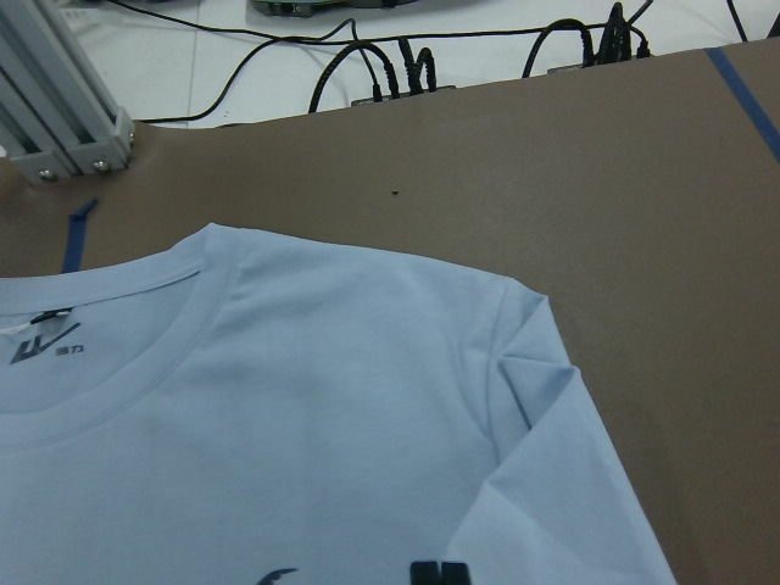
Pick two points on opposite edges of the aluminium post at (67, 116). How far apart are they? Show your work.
Real size ≈ 8.7 cm
Edges: (67, 26), (67, 177)
Apparent size = 177 − 26 = 151 px
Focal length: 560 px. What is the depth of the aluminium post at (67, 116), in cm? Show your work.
Distance from the camera = focal length × real size / apparent size = 560 × 8.7 / 151 = 32.3 cm
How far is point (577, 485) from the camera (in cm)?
23.0
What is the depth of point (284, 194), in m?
0.331
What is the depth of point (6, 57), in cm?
27.8
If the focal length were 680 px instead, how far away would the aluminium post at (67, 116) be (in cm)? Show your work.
Distance from the camera = focal length × real size / apparent size = 680 × 8.7 / 151 = 39.2 cm
